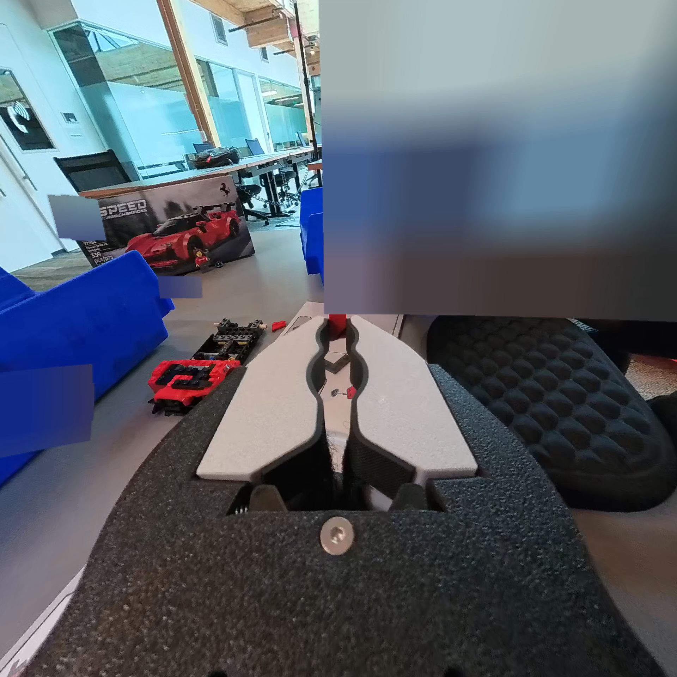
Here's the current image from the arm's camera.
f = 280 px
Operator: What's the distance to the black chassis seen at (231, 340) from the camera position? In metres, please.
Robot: Approximately 0.31 metres.
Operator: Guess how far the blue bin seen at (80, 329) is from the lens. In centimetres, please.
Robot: Approximately 23 centimetres.
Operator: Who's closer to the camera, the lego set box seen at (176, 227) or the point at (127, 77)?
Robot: The lego set box seen at (176, 227).
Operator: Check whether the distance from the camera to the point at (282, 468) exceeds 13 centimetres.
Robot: No.
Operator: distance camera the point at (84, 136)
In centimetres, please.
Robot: Approximately 413 centimetres.
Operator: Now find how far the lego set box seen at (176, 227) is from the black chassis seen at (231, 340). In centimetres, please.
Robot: Approximately 32 centimetres.
